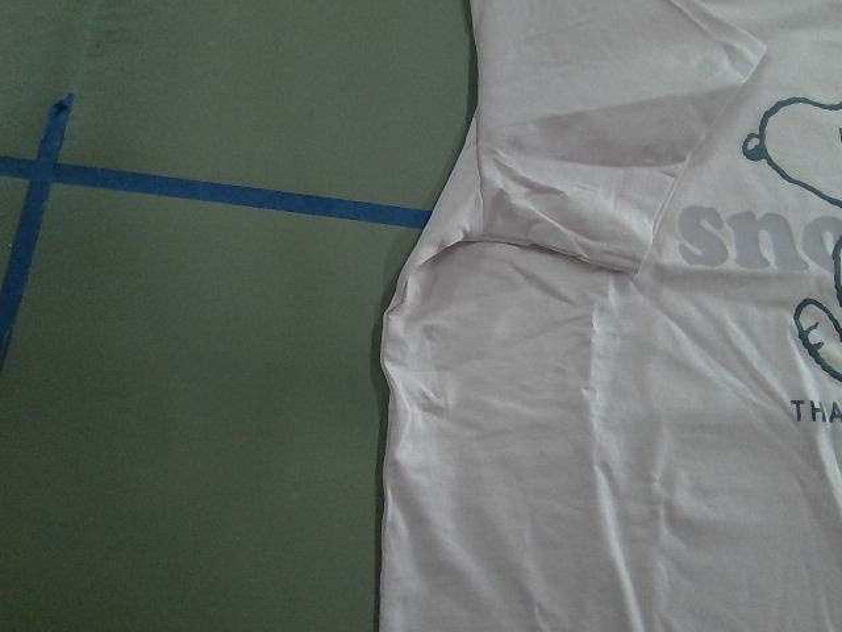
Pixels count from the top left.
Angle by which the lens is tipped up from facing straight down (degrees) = 14
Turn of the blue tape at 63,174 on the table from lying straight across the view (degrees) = 6
